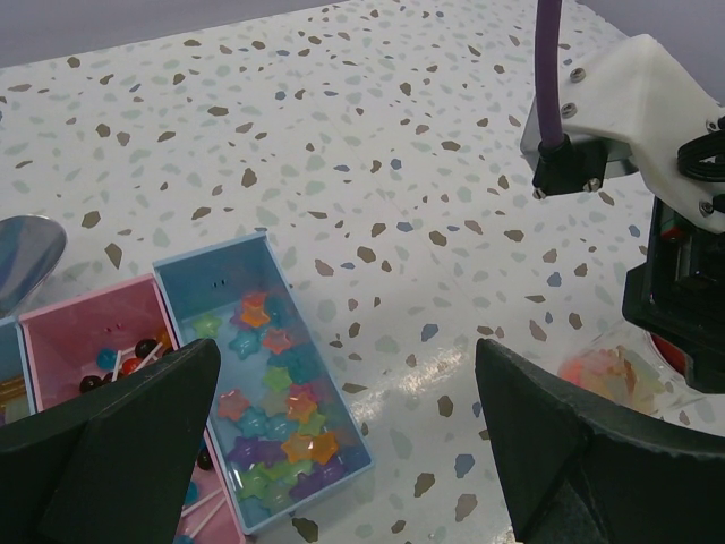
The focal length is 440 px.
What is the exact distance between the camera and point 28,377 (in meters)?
0.239

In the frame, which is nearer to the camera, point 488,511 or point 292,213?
point 488,511

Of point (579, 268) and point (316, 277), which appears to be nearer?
point (316, 277)

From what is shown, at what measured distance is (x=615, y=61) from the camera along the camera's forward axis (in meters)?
0.160

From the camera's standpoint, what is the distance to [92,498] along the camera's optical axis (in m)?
0.075

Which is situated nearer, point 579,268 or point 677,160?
point 677,160

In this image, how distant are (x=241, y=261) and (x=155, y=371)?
209mm

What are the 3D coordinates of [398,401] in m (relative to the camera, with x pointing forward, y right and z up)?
(0.328, 0.021, -0.094)

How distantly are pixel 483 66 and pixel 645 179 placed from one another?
48.3 centimetres

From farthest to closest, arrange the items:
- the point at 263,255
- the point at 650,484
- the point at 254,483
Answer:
1. the point at 263,255
2. the point at 254,483
3. the point at 650,484

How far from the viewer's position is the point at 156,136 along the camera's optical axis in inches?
17.24

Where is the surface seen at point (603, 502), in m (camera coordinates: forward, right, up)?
(0.068, 0.037, -0.035)

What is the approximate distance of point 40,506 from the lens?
63 mm

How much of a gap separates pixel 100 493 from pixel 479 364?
0.330 ft

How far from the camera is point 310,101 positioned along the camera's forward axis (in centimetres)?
49.3

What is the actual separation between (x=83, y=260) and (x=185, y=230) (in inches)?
3.24

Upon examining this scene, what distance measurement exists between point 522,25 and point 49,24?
0.605 m

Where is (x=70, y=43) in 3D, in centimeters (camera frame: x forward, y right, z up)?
(50.4, -34.5, 26.7)

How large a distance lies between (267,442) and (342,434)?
55 mm

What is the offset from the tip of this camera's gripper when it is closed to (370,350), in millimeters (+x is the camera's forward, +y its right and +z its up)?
(198, 9, -34)

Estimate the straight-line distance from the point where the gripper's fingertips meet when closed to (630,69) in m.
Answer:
0.139

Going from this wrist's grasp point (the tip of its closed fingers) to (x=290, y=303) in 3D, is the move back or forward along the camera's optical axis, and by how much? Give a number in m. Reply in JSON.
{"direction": "forward", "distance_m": 0.143}

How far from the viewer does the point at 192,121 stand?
454mm

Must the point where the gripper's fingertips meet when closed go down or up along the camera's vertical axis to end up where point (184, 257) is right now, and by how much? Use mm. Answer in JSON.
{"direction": "up", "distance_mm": 36}

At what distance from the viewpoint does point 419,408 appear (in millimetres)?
327

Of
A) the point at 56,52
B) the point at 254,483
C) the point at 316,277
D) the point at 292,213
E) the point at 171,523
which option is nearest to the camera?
the point at 171,523

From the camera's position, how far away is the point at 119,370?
0.303 meters
